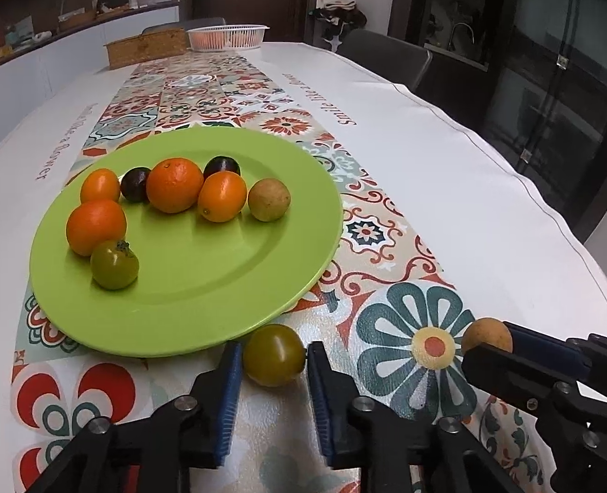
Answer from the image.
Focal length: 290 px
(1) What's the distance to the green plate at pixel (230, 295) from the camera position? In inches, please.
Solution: I'd say 5.5 in.
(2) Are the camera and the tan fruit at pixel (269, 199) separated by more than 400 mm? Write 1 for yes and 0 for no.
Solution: 0
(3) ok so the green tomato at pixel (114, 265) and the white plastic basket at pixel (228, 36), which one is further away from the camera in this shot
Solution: The white plastic basket sits farther back.
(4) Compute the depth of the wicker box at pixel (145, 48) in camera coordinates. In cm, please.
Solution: Its depth is about 65.0 cm.
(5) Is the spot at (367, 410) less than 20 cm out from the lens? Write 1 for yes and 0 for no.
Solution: 1
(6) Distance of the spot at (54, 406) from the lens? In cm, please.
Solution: Looks like 9.1 cm.
